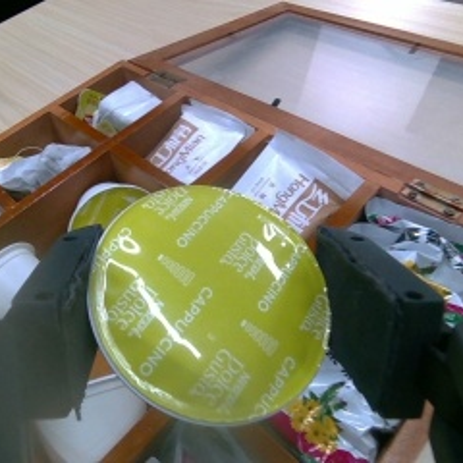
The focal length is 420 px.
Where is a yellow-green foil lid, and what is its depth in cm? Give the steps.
Position in the image: (209, 305)
Edges: (119, 216), (298, 394)
Apparent size = √((298 - 119)² + (394 - 216)²) = 252 px
Physical size ≈ 5.1 cm
Distance from the camera = focal length · physical size / apparent size = 420 · 5.1 / 252 = 8.5 cm
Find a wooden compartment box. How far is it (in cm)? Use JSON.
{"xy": [382, 91], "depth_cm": 30.7}
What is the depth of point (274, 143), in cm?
21.7
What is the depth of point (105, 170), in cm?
24.3
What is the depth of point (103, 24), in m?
0.452
